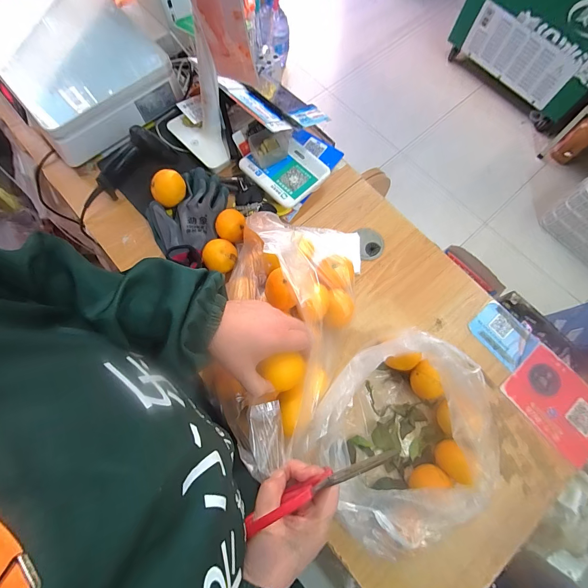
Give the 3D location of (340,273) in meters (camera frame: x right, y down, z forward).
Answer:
(0.076, -0.034, 0.516)

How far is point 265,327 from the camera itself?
13.61 inches

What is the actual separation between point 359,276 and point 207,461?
1.340 ft

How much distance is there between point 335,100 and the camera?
181.3 cm

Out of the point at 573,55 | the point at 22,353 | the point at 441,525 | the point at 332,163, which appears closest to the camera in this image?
the point at 22,353

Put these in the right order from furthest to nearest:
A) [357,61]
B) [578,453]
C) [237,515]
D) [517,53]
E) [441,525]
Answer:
[357,61]
[517,53]
[578,453]
[441,525]
[237,515]

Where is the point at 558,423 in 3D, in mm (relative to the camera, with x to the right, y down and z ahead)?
(417, 204, 493)

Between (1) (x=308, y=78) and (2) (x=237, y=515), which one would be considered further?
(1) (x=308, y=78)

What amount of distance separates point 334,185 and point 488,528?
2.020 ft

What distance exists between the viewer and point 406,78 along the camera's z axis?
1874mm

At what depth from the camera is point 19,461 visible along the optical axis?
0.483ft

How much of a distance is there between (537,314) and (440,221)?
3.535ft

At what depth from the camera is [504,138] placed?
174.0cm

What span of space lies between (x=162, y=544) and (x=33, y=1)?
0.980 meters

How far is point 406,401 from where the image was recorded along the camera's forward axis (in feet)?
1.654

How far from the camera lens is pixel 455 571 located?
0.433m

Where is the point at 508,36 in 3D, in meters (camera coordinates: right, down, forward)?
(1.097, -1.319, 1.603)

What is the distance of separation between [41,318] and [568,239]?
199.2cm

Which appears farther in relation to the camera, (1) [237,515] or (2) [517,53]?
(2) [517,53]

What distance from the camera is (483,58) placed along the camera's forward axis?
5.762 ft

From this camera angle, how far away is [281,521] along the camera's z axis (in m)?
0.288

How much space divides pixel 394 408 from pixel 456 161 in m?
1.659
